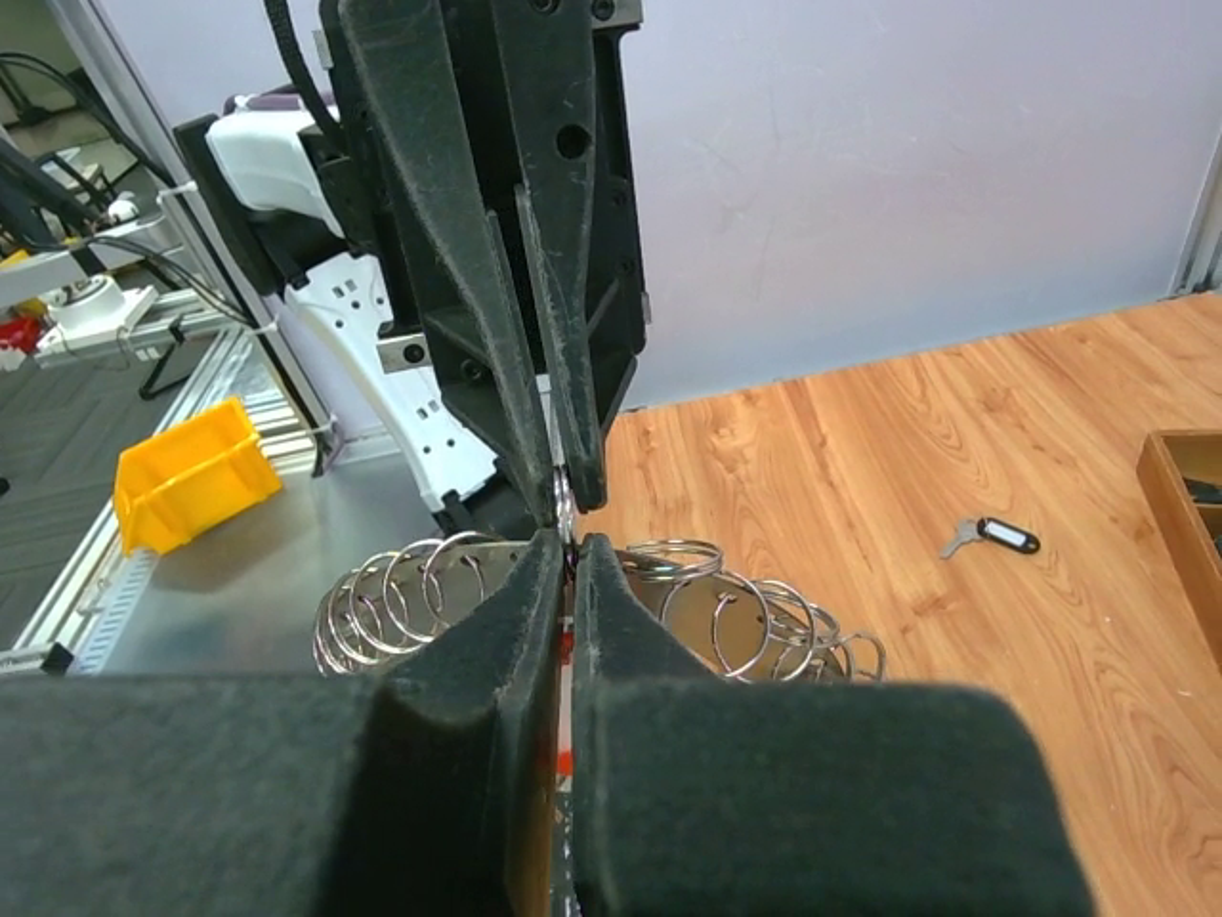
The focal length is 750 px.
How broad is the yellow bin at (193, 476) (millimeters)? 174
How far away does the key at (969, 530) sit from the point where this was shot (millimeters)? 620
